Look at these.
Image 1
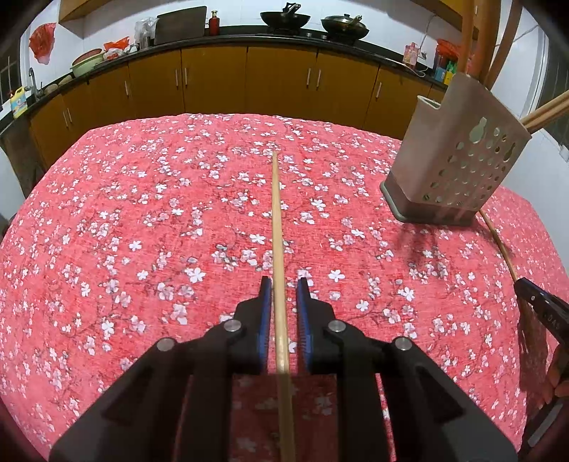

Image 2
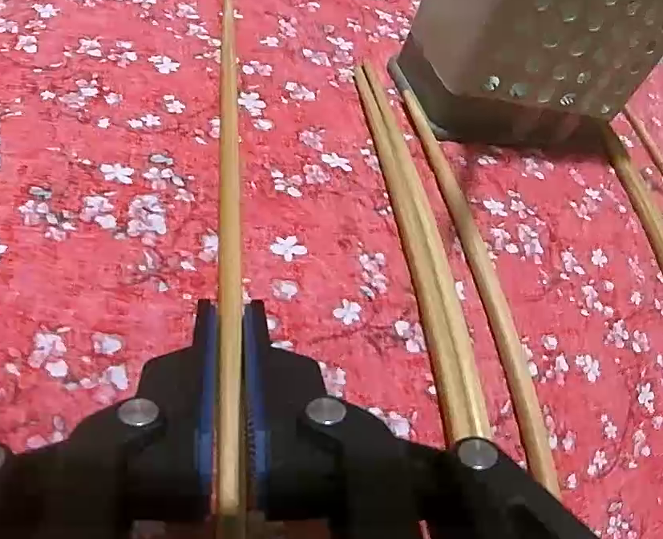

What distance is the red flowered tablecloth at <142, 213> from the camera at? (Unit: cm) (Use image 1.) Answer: Around 15.5 cm
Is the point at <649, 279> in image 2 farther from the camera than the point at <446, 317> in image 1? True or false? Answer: True
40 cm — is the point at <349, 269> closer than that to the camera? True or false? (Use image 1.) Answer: True
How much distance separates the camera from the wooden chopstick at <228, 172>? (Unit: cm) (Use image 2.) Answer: Around 15.0 cm
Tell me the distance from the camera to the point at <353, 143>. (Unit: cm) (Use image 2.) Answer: Around 18.8 cm
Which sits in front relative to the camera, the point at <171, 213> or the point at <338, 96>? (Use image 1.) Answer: The point at <171, 213>
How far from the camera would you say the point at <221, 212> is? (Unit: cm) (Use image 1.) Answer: Around 16.6 cm
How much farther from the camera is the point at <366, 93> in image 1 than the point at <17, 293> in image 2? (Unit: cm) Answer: 95.3 cm
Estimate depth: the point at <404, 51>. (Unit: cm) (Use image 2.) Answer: Around 21.7 cm
